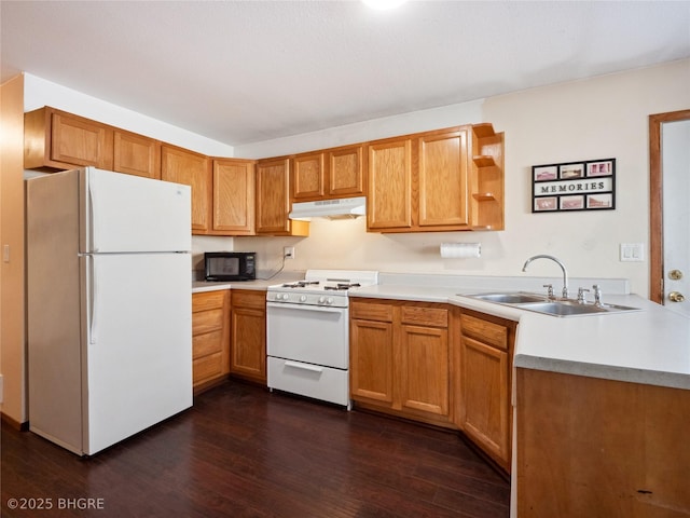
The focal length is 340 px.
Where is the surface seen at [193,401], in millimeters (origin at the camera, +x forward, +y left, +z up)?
(2658, 1191, -1123)

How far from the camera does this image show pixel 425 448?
2.04 metres

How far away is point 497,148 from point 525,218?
0.58m

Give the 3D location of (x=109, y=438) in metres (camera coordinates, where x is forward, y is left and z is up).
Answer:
(1.97, 1.37, -1.05)

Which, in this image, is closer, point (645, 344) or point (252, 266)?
point (645, 344)

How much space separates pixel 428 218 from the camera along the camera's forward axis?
2.54 m

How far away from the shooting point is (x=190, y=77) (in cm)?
229

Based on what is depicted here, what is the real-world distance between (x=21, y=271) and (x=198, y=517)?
6.47 feet

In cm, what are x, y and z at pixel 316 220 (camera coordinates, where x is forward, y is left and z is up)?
(334, 28, 38)

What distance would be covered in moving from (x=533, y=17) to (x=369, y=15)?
2.74 ft

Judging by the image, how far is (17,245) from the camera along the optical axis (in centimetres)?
226

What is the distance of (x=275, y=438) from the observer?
2.13m

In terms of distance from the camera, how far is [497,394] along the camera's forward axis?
181 cm

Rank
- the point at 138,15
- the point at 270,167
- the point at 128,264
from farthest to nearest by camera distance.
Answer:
the point at 270,167
the point at 128,264
the point at 138,15

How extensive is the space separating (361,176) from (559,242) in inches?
60.6

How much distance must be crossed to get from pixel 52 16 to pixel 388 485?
290cm

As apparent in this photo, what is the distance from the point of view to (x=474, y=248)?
8.52ft

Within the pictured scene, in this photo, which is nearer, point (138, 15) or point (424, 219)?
point (138, 15)

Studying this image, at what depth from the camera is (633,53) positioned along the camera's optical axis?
202cm

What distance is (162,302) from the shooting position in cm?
228

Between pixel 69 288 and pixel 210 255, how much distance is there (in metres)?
1.35

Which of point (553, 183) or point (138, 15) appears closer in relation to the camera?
point (138, 15)

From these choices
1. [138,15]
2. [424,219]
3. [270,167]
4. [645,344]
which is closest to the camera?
[645,344]
